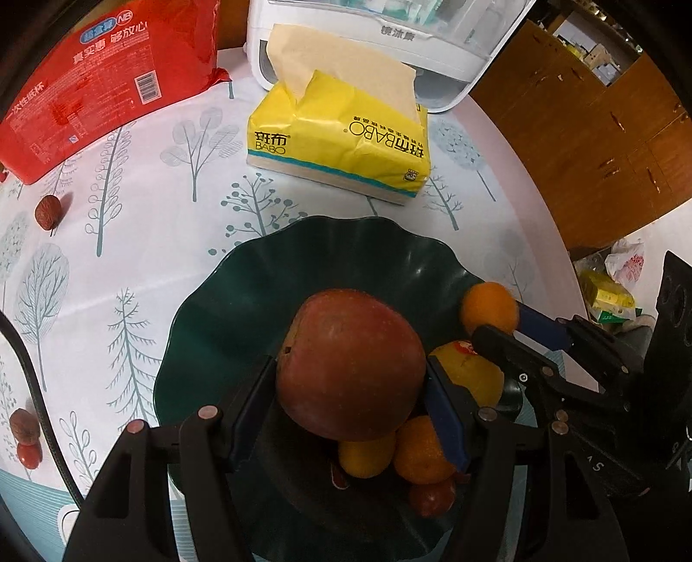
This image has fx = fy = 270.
sensor-to-point 203,155 distance (inches): 7
camera range to point 293,225 (inches): 6
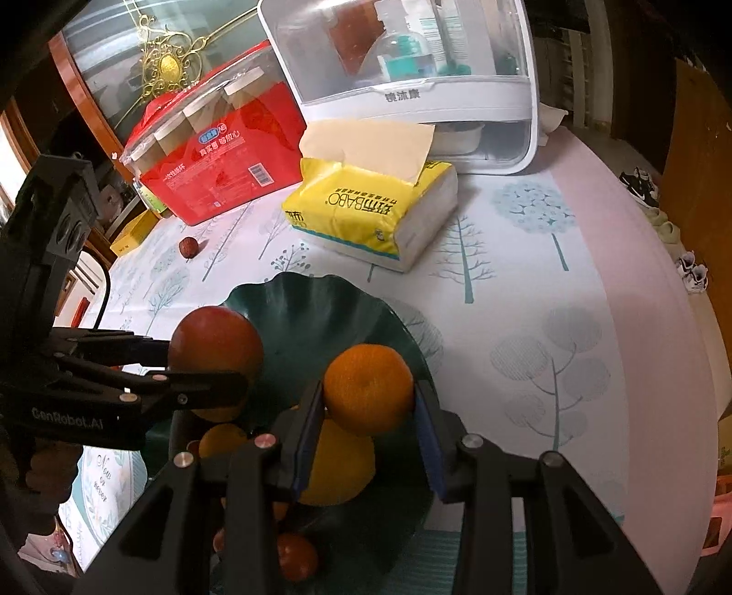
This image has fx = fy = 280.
sensor-to-point 373,166 distance (inches): 8
camera range to point 465,156 (inches): 10
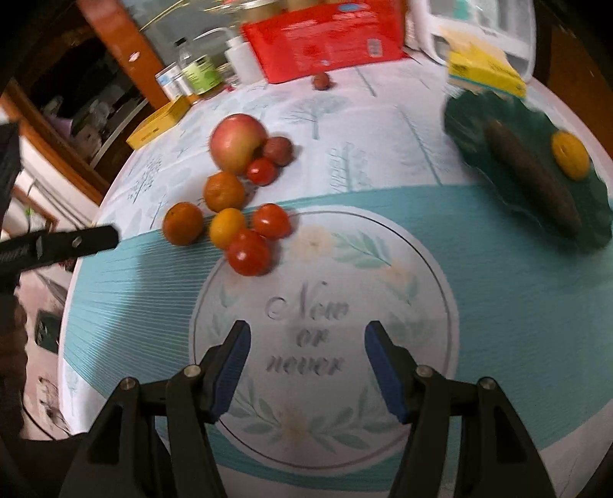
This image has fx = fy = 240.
sensor-to-point 221,235 distance (inches): 7
camera range to point 248,419 (inches): 5
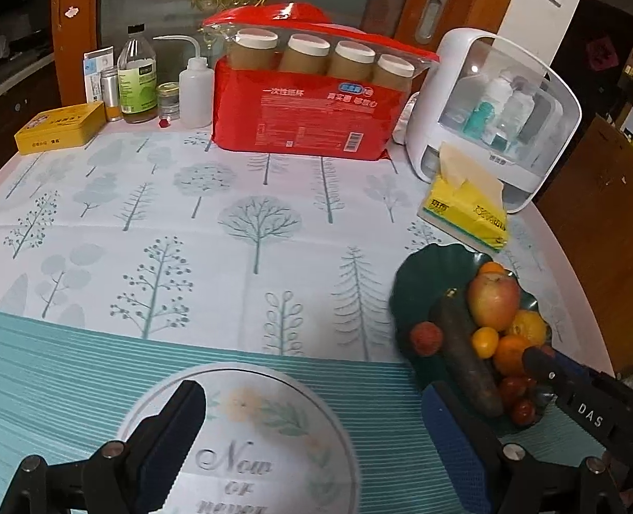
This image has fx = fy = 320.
sensor-to-point 576,353 distance (inches): 14
camera range to point 244,336 (inches): 11
